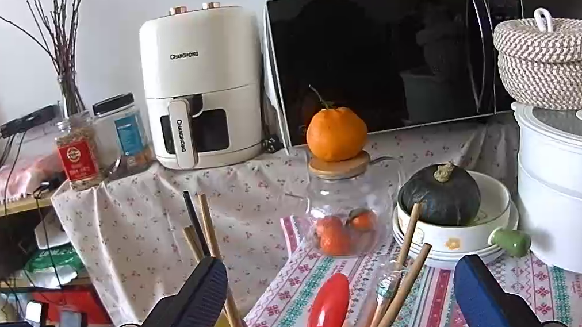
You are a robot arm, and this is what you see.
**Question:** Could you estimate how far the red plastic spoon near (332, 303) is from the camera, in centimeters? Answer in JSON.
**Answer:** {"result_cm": 17.8}

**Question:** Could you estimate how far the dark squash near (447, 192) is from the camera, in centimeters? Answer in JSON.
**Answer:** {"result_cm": 40.9}

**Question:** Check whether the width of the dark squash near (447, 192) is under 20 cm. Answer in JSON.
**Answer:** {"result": true}

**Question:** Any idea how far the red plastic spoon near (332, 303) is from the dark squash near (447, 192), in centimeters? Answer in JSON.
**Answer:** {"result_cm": 26.8}

